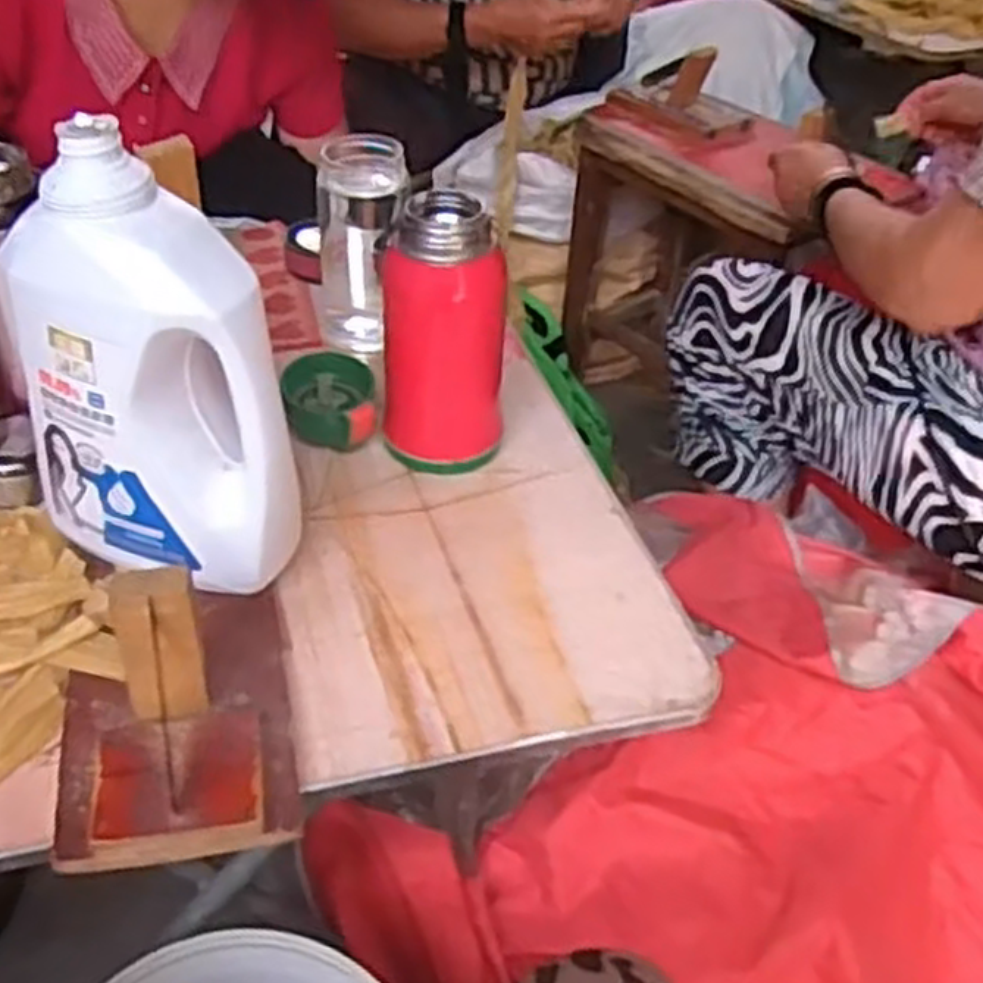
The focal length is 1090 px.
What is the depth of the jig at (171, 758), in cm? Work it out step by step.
Endpoints: (177, 571), (177, 864)
Real size ≈ 14.7 cm
Apparent size = 864 - 571 = 293 px
Distance from the camera = focal length · real size / apparent size = 1090 · 14.7 / 293 = 54.7 cm
